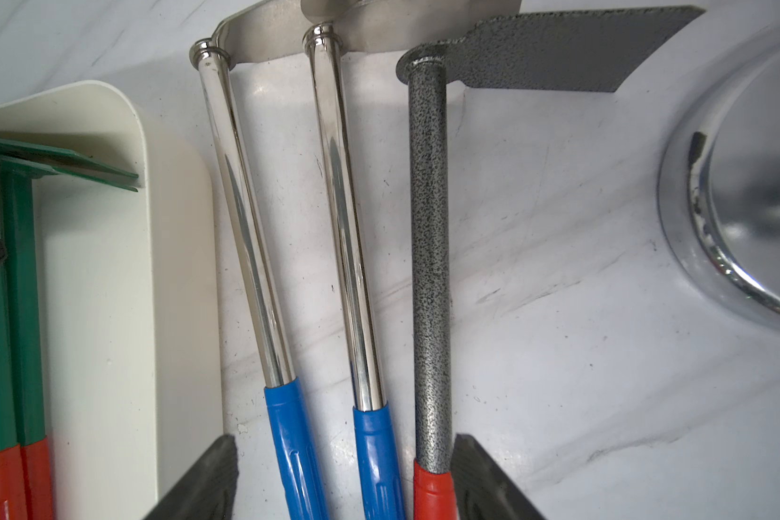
### In a horizontally flipped copy of this photo, is the speckled grey hoe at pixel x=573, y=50 to the left or right of the blue grip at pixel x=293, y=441?
left

### If each half of the frame held a separate inventory, which half's inventory, left or right, would contain the speckled grey hoe?
right

